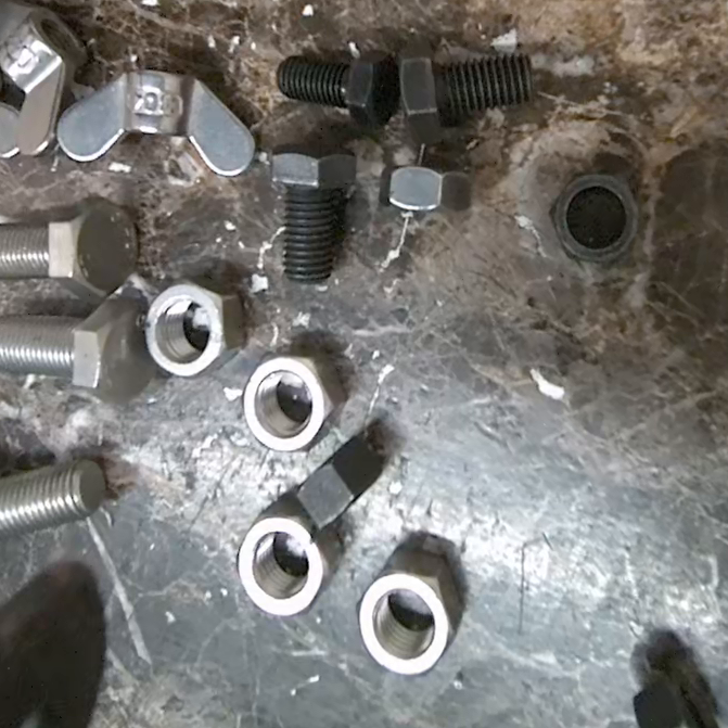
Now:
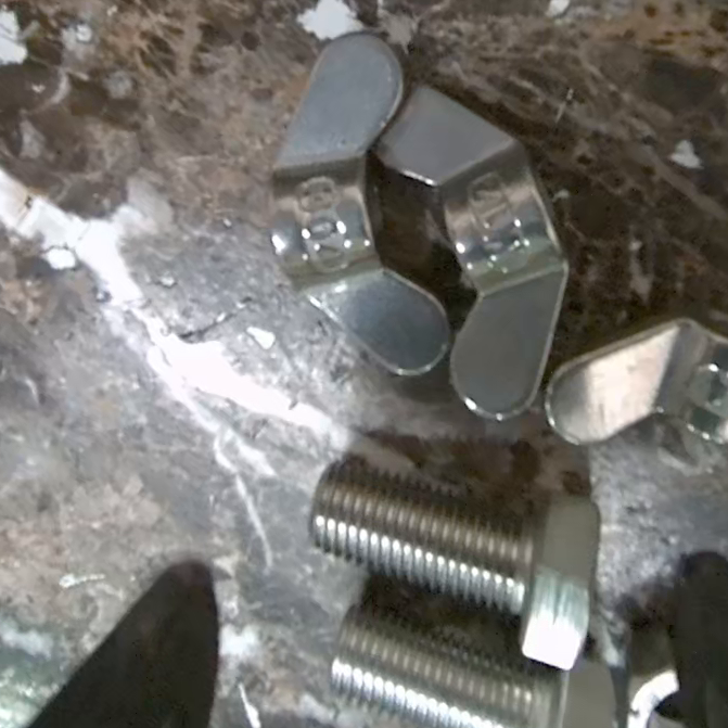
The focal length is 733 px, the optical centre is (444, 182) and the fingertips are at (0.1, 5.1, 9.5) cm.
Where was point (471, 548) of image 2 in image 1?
[33, 241]
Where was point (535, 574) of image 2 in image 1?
[47, 231]
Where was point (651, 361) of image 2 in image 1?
[115, 99]
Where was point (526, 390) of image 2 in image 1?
[48, 135]
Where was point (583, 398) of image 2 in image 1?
[82, 134]
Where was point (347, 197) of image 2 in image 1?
out of view
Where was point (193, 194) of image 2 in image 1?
out of view
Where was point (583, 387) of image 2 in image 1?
[80, 126]
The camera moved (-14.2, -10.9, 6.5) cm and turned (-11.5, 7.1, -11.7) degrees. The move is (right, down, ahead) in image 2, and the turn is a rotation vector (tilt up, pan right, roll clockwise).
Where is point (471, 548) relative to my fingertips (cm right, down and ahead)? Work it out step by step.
Match in image 1: (33, 241)
Lens distortion: small
Corrected for the turn = (33, 241) rotated by (11.5, -7.1, 11.7) degrees = (-92, -11)
Disparity in x = -92 - 471 = -563 px
Pixels from centre = -92 - 444 = -536 px
Depth = (focal length × move right - pixels from centre × move ahead) / disparity = (733 × (-14.2) - (-536) × 6.5) / (-563) = (-10408.6 - (-3484)) / (-563) = -6924.6 / (-563) = 12.3 cm
Right of the camera ≈ 0.5 cm
Down from the camera ≈ 5.7 cm
From the fingertips = (right, down, depth) - fingertips = (0.5, 5.7, 12.3) - (0.1, 5.1, 9.5) = (0.4, 0.6, 2.8) cm
Is that point where the fingertips would close? no
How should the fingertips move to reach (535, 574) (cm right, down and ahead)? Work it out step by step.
Match in image 1: (47, 231)
Lens distortion: small
Corrected for the turn = (47, 231) rotated by (11.5, -7.1, 11.7) degrees = (-75, -18)
Disparity in x = -75 - 535 = -610 px
Pixels from centre = -75 - 444 = -519 px
Depth = (focal length × move right - pixels from centre × move ahead) / disparity = (733 × (-14.2) - (-519) × 6.5) / (-610) = (-10408.6 - (-3373.5)) / (-610) = -7035.1 / (-610) = 11.5 cm
Right of the camera ≈ 1.4 cm
Down from the camera ≈ 5.7 cm
From the fingertips = (right, down, depth) - fingertips = (1.4, 5.7, 11.5) - (0.1, 5.1, 9.5) = (1.3, 0.6, 2.0) cm
Is that point where the fingertips would close? maybe
